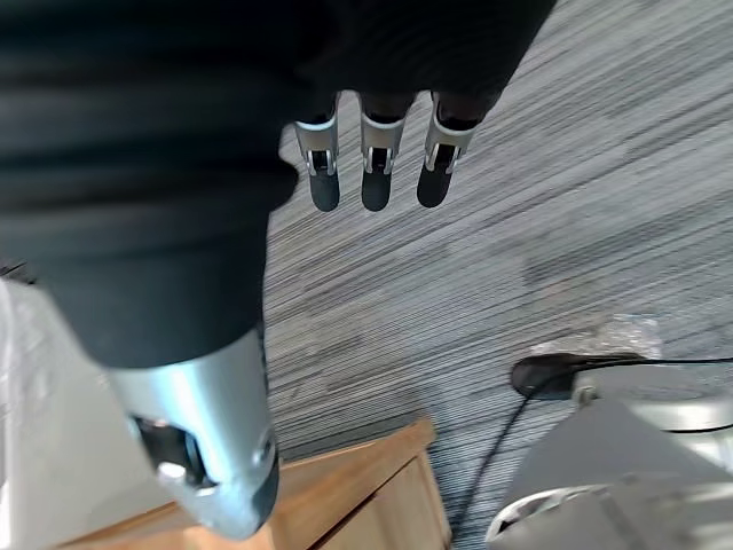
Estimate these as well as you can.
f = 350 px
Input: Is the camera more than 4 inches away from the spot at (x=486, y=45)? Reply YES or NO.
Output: NO.
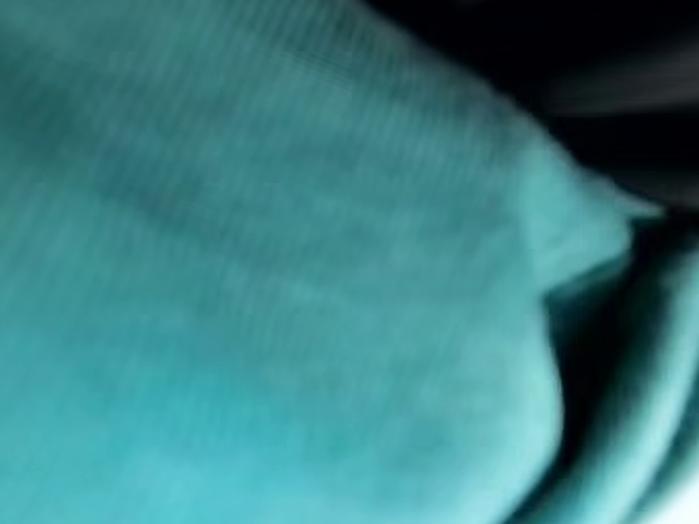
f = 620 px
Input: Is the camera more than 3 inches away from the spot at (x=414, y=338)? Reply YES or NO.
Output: NO.
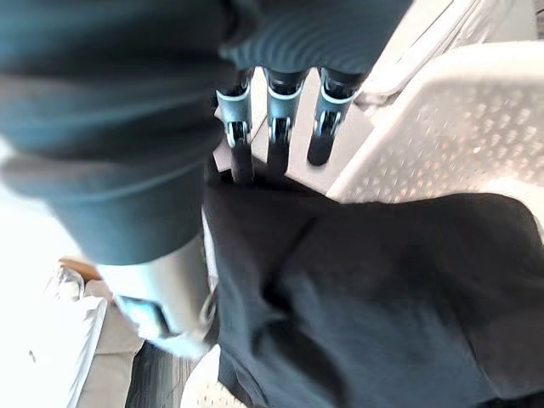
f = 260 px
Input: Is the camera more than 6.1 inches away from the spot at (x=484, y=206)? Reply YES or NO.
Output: YES.
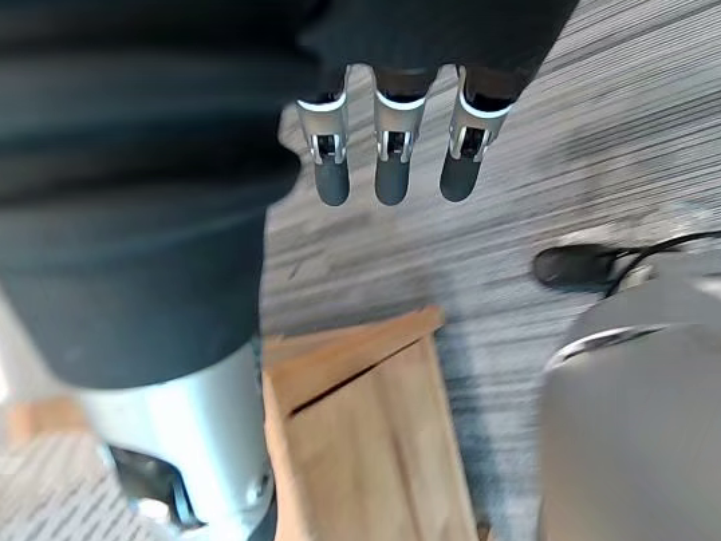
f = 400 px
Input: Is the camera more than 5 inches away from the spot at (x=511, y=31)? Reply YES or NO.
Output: NO.
